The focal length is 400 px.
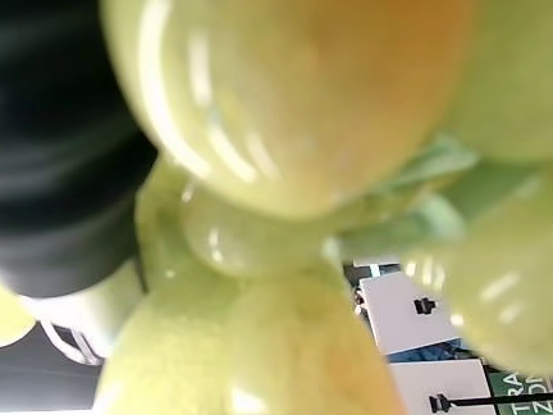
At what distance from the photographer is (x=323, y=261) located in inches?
2.80

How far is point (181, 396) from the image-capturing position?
0.216ft

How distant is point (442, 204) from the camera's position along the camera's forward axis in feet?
0.223

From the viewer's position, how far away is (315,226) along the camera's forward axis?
0.227ft

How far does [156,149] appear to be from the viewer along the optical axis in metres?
0.063

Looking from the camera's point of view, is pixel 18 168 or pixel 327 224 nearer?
pixel 18 168

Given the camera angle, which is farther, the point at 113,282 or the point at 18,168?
the point at 113,282

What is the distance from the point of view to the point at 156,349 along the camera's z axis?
0.220ft

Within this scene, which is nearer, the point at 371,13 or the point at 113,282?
the point at 371,13

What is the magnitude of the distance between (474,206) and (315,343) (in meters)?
0.032

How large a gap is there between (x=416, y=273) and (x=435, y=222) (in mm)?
12

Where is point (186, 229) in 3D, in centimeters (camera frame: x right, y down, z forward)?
(-1.6, 0.4, 7.0)

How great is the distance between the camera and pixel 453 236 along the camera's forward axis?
6.8cm

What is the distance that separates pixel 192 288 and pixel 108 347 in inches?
1.13

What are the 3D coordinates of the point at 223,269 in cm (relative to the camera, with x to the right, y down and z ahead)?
(-0.9, 1.1, 6.7)

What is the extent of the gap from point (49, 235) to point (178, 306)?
25mm

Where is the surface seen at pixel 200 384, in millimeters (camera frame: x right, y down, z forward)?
(-13, 31, 66)

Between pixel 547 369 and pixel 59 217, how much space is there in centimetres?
7.9

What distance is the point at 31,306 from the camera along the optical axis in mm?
73

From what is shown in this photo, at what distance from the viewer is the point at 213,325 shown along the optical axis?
68mm

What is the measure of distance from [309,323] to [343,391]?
11 millimetres
